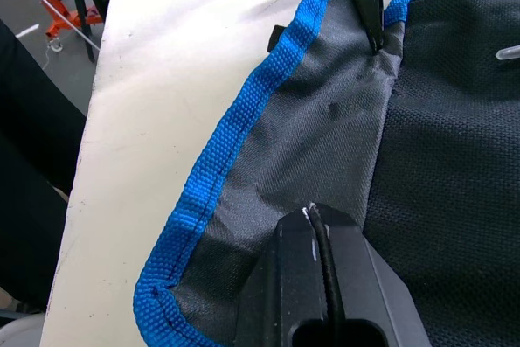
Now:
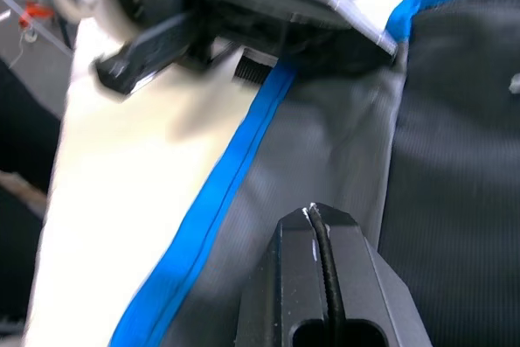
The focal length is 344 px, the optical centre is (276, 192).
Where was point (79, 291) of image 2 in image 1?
[106, 237]
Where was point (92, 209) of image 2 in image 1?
[118, 172]
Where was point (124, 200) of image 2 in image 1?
[146, 164]
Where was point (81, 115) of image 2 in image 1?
[109, 97]
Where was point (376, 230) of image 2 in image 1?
[368, 178]
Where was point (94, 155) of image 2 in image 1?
[120, 129]
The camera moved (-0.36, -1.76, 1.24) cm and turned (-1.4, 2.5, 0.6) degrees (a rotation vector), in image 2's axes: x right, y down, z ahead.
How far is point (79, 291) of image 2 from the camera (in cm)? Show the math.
Same point in image 1: (106, 237)
Lens distortion: small
With the camera's turn undone = (106, 237) rotated by (1.4, -2.5, -0.6) degrees = (88, 231)
Shift in y = 231 - 291 = -60 px
Pixels from centre = 231 - 192 = 39 px
Depth = (focal length * move down - pixels from centre * move ahead) / shift = (344 * (-1.76) - 39 * 1.24) / (-60) = (-605.44 - 48.36) / (-60) = -653.8 / (-60) = 10.9 cm
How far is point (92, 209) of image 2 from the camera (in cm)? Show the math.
Same point in image 1: (118, 172)
Lens distortion: small
With the camera's turn undone = (118, 172) rotated by (1.4, -2.5, -0.6) degrees = (99, 165)
Shift in y = 165 - 209 = -44 px
Pixels from centre = 165 - 192 = -27 px
Depth = (focal length * move down - pixels from centre * move ahead) / shift = (344 * (-1.76) - (-27) * 1.24) / (-44) = (-605.44 - (-33.48)) / (-44) = -571.96 / (-44) = 13.0 cm
